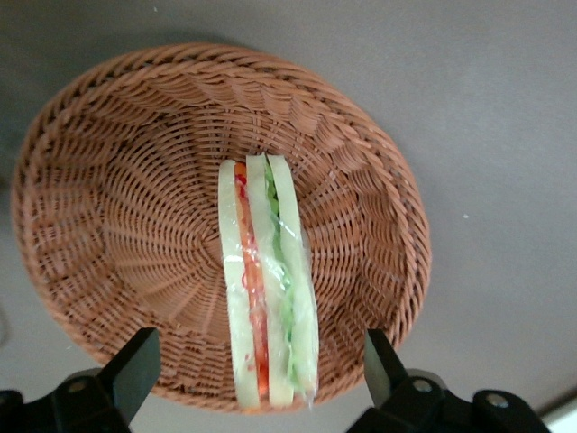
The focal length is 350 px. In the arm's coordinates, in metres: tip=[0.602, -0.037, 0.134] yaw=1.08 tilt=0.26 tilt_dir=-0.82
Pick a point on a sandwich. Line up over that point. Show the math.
Sandwich: at (265, 298)
Going straight down, the gripper lands at: (274, 286)
Offset right in the image ≈ -0.005 m
Offset up in the image ≈ -0.005 m
Image right, in the arm's axes = (cos(yaw), sin(yaw)) = (cos(1.08), sin(1.08)) = (0.471, 0.882)
Image up, in the arm's axes = (-sin(yaw), cos(yaw)) = (-0.882, 0.471)
Move = offset right * image right + offset up * image up = -0.005 * (0.471, 0.882) + (-0.005) * (-0.882, 0.471) = (0.002, -0.007) m
New position = tip + move = (0.602, -0.037) + (0.002, -0.007) = (0.604, -0.044) m
Distance to move = sqrt(0.002^2 + (-0.007)^2) = 0.007 m
Lined up to begin with (within 0.02 m)? 0.007 < 0.02, so yes
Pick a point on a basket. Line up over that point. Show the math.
Basket: at (107, 207)
Going straight down, the gripper lands at: (274, 286)
Offset right in the image ≈ -0.144 m
Offset up in the image ≈ 0.014 m
Image right, in the arm's axes = (cos(yaw), sin(yaw)) = (cos(1.08), sin(1.08)) = (0.471, 0.882)
Image up, in the arm's axes = (-sin(yaw), cos(yaw)) = (-0.882, 0.471)
Move = offset right * image right + offset up * image up = -0.144 * (0.471, 0.882) + 0.014 * (-0.882, 0.471) = (-0.080, -0.120) m
New position = tip + move = (0.602, -0.037) + (-0.080, -0.120) = (0.522, -0.157) m
Distance to move = sqrt((-0.080)^2 + (-0.120)^2) = 0.144 m
Lined up to begin with (within 0.02 m)? 0.144 >= 0.02, so no
